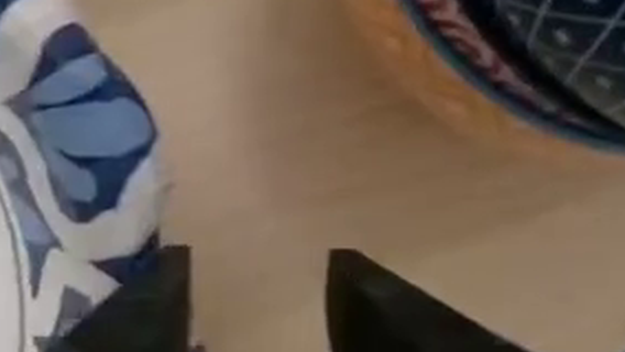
- Distance of the spot at column 604, row 300 from the lens? Reply in plain English.
- Judging by eye, the spot at column 604, row 300 is 0.206 m from the camera.
- Am I right that the spot at column 170, row 276 is closer to the camera than the spot at column 573, row 218, or not? True or false?
- True
- Estimate depth: the spot at column 326, row 62. Reply in plain English.
- From where the picture was taken, the spot at column 326, row 62 is about 0.197 m away.
- Depth estimate for the spot at column 212, row 137, please. Reply in plain English.
- The depth of the spot at column 212, row 137 is 0.187 m.
